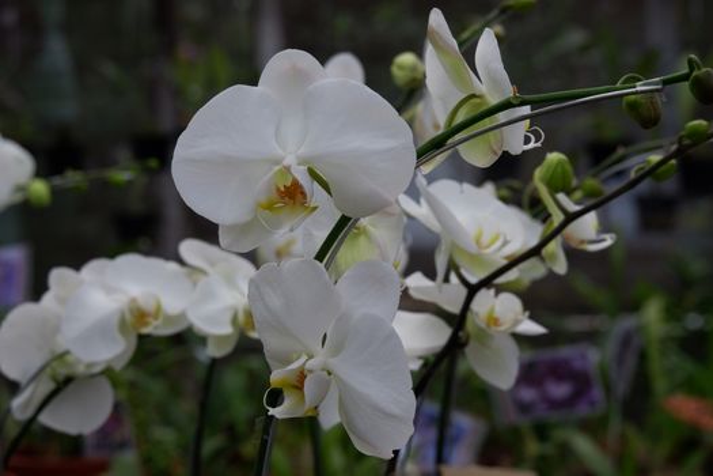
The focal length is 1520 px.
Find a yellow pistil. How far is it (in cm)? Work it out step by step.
Pixel: (285, 192)
Endpoints: (262, 208), (299, 181)
Apparent size = √((299 - 262)² + (208 - 181)²) = 46 px
True size ≈ 1.9 cm
Distance from the camera = focal length × true size / apparent size = 1520 × 1.9 / 46 = 62.8 cm
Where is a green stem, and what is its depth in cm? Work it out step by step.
Pixel: (489, 113)
Endpoints: (315, 255), (687, 70)
Apparent size = √((687 - 315)² + (255 - 70)²) = 415 px
True size ≈ 17.1 cm
Distance from the camera = focal length × true size / apparent size = 1520 × 17.1 / 415 = 62.6 cm
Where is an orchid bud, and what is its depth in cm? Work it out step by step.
Pixel: (641, 105)
Endpoints: (624, 76), (653, 125)
Apparent size = √((653 - 624)² + (125 - 76)²) = 57 px
True size ≈ 2.3 cm
Distance from the camera = focal length × true size / apparent size = 1520 × 2.3 / 57 = 61.3 cm
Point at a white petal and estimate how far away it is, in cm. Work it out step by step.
Pixel: (374, 386)
Endpoints: (364, 316), (383, 457)
Apparent size = √((383 - 364)² + (457 - 316)²) = 142 px
True size ≈ 5.7 cm
Distance from the camera = focal length × true size / apparent size = 1520 × 5.7 / 142 = 61.0 cm
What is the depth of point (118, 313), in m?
0.818
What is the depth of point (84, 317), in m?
0.798
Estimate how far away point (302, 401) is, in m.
0.617
